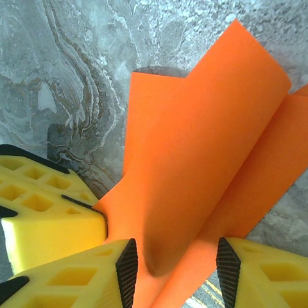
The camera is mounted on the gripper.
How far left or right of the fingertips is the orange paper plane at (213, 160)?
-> 1.2 cm to the right
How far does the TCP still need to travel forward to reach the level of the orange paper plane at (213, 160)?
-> 0.8 cm
